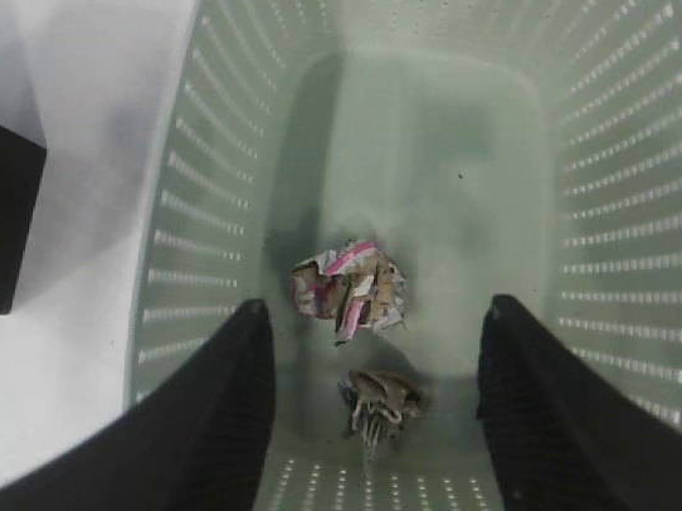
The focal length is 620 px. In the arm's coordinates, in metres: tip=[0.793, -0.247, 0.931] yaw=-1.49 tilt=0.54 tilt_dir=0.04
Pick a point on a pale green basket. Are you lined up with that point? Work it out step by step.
Pale green basket: at (617, 159)
Where the gripper would land: (362, 285)
Gap right in the picture ≈ 0.094 m
Gap up in the picture ≈ 0.046 m
Picture right, in the arm's axes = (cos(yaw), sin(yaw)) = (cos(-1.49), sin(-1.49)) = (0.081, -0.997)
Picture up, in the arm's axes = (-sin(yaw), cos(yaw)) = (0.997, 0.081)
Move = gap right × picture right + gap up × picture up = 0.094 × (0.081, -0.997) + 0.046 × (0.997, 0.081) = (0.053, -0.090) m
New position = tip + move = (0.793, -0.247) + (0.053, -0.090) = (0.846, -0.337) m
Distance to move = √(0.053² + (-0.090)²) = 0.104 m
Lined up (within 0.02 m)? 0.104 ≥ 0.02, so no
